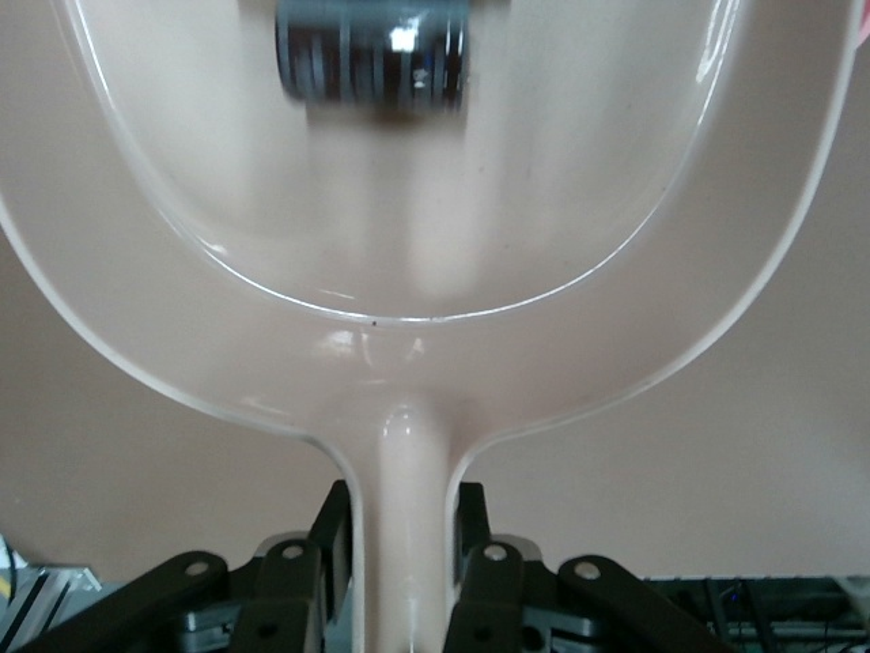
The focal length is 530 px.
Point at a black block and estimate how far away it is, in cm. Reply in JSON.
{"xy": [374, 56], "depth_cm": 15.5}
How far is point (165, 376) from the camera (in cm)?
13.9
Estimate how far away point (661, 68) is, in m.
0.161
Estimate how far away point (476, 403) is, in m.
0.162
